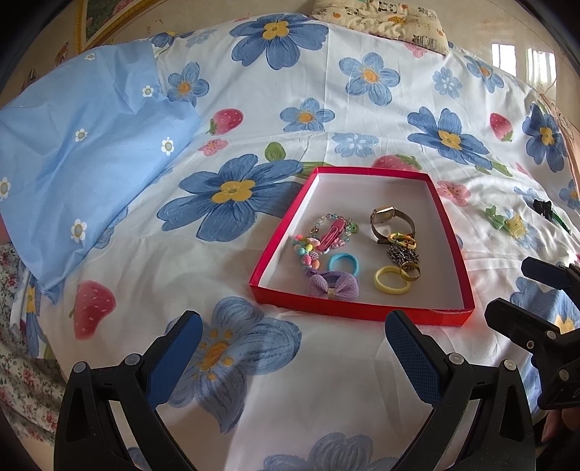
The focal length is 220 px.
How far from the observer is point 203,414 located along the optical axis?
0.138 meters

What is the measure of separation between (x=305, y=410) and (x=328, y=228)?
0.224 m

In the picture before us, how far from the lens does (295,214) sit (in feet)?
1.033

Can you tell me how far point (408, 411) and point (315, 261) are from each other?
180 millimetres

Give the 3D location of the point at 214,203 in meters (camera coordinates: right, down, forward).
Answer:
(-0.140, -0.079, 0.373)

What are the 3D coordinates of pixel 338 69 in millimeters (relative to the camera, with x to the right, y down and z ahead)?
(121, -484, 455)

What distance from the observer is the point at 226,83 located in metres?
0.514

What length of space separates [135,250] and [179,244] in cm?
9.1

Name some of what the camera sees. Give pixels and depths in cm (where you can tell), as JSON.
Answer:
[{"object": "light blue pillow", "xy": [73, 174]}, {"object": "black clip", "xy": [542, 208]}, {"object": "watch", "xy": [387, 216], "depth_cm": 28.7}, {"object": "blue hair tie", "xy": [344, 262]}, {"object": "purple bow", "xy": [334, 286], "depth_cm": 20.9}, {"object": "floral cloth", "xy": [21, 391]}]

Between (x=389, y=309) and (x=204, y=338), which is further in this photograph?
(x=204, y=338)

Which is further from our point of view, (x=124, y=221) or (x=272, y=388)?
(x=124, y=221)

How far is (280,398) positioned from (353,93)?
0.666 meters

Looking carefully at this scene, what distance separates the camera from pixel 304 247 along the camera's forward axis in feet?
0.852

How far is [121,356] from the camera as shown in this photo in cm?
17.4

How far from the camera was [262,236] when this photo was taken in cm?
29.2

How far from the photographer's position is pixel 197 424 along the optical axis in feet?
0.429

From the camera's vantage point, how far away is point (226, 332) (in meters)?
0.183

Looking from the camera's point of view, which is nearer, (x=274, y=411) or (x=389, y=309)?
(x=274, y=411)
